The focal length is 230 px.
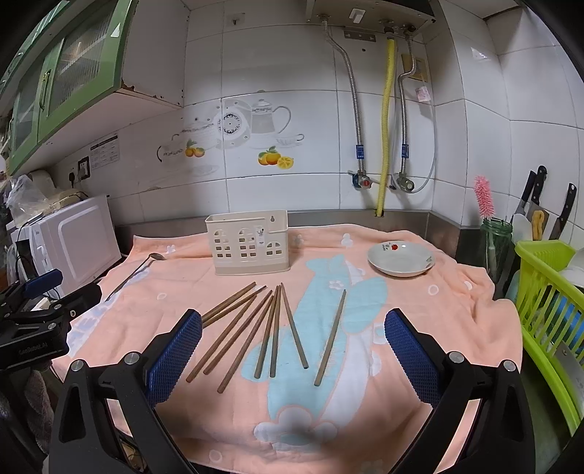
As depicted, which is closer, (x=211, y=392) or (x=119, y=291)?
(x=211, y=392)

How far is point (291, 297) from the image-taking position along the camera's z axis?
45.7 centimetres

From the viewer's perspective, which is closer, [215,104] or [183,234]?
[215,104]

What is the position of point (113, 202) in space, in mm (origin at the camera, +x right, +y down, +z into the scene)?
(-664, -169, 634)

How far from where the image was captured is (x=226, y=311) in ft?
1.342

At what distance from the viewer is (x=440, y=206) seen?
1.918ft

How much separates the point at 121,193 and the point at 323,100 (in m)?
0.739

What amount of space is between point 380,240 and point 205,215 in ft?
1.765

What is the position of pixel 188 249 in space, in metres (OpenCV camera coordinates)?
(-0.313, 0.006, 0.640)

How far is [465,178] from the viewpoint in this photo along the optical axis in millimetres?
445

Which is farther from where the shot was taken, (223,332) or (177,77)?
(177,77)

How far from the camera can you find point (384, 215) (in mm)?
630

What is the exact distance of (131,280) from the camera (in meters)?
0.499

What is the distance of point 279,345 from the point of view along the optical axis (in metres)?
0.335

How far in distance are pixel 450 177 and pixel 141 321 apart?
0.858 m

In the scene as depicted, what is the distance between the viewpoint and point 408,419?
0.616 feet

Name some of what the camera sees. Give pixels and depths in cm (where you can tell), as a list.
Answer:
- pink brush (483, 197)
- metal spoon (156, 256): 59.9 cm
- microwave (69, 237)
- peach towel (419, 306): 38.0 cm
- cream utensil holder (249, 241): 51.5 cm
- green dish rack (550, 313)

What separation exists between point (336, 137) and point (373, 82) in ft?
0.713
